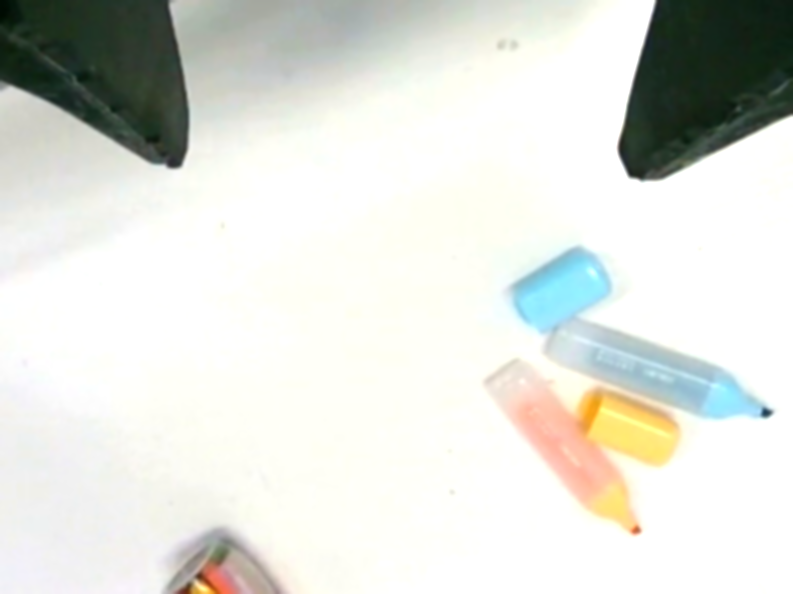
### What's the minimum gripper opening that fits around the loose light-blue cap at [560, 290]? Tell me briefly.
Probably around 3 cm.

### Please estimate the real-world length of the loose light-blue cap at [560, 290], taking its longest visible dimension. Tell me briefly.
Approximately 4 cm.

